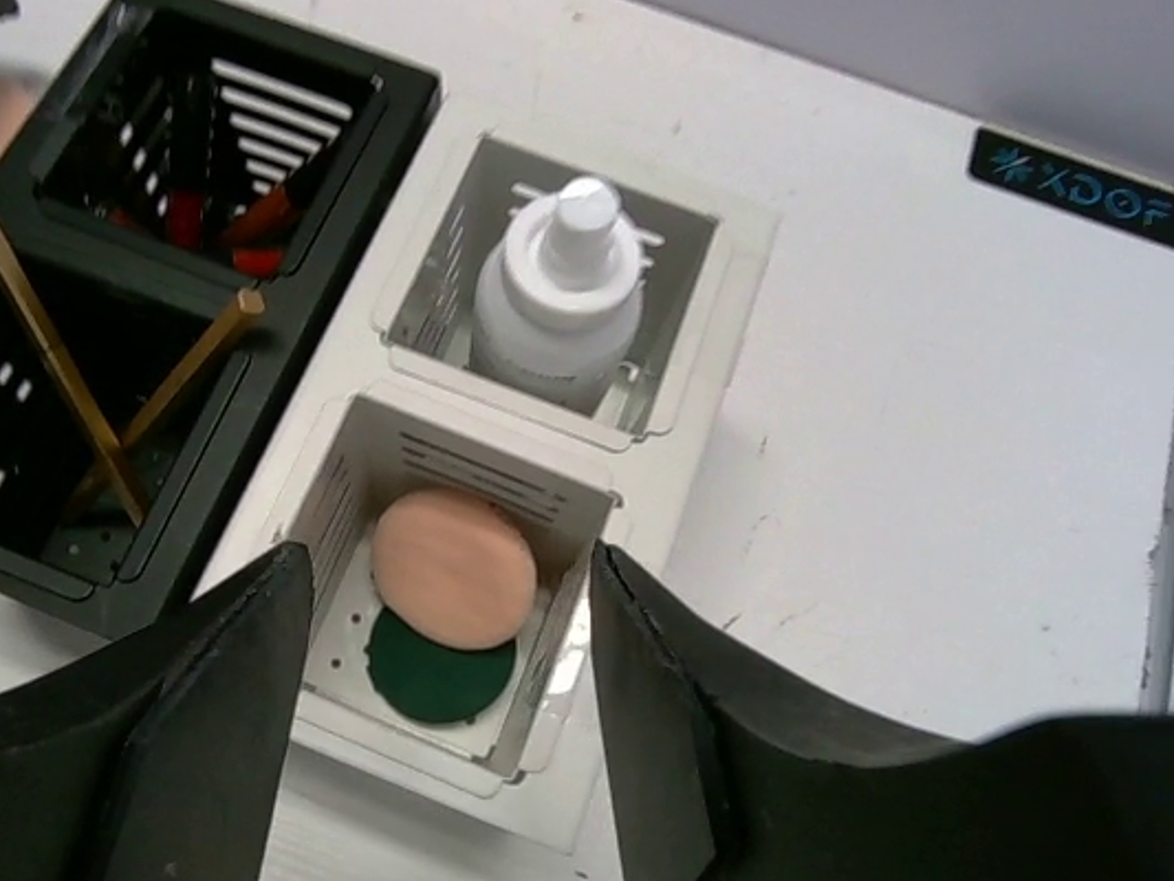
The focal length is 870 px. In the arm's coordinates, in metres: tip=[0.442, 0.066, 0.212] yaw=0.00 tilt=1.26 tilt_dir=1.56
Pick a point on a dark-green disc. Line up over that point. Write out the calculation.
Dark-green disc: pixel (428, 681)
Where the gripper would land: (443, 685)
Error right in the picture ≈ -0.005 m
Error up in the picture ≈ 0.001 m
Picture right, in the arm's axes = (cos(yaw), sin(yaw)) = (cos(0.00), sin(0.00)) = (1.000, 0.000)
Picture up, in the arm's axes = (-sin(yaw), cos(yaw)) = (0.000, 1.000)
Move = error right × picture right + error up × picture up = -0.005 × (1.000, 0.000) + 0.001 × (0.000, 1.000) = (-0.005, 0.001) m
Goal = tip + move = (0.442, 0.066) + (-0.005, 0.001) = (0.437, 0.067) m
Distance to move = √((-0.005)² + 0.001²) = 0.005 m
Lined up before the move (within 0.02 m)? 0.005 < 0.02, so yes
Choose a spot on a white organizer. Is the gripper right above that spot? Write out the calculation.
White organizer: pixel (388, 417)
Where the gripper would land: (443, 685)
Error right in the picture ≈ -0.017 m
Error up in the picture ≈ 0.059 m
Picture right, in the arm's axes = (cos(yaw), sin(yaw)) = (cos(0.00), sin(0.00)) = (1.000, 0.000)
Picture up, in the arm's axes = (-sin(yaw), cos(yaw)) = (0.000, 1.000)
Move = error right × picture right + error up × picture up = -0.017 × (1.000, 0.000) + 0.059 × (0.000, 1.000) = (-0.017, 0.059) m
Goal = tip + move = (0.442, 0.066) + (-0.017, 0.059) = (0.425, 0.125) m
Distance to move = √((-0.017)² + 0.059²) = 0.061 m
Lined up (within 0.02 m)? 0.061 ≥ 0.02, so no
